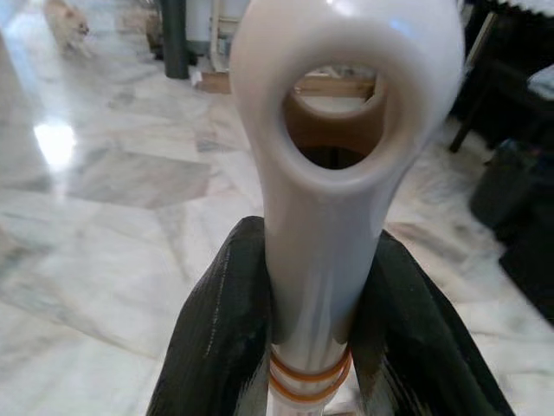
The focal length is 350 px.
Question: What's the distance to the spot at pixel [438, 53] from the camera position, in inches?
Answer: It's roughly 2.4in from the lens.

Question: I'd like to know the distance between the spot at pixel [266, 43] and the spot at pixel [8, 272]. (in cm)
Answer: They're about 108.2cm apart.

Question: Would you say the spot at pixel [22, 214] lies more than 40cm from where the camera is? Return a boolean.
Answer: True

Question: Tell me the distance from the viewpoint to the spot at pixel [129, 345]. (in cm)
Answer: That's 80.3cm.

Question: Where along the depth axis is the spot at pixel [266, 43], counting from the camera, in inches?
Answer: Approximately 2.4in.

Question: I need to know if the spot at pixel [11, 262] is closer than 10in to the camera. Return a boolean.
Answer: False

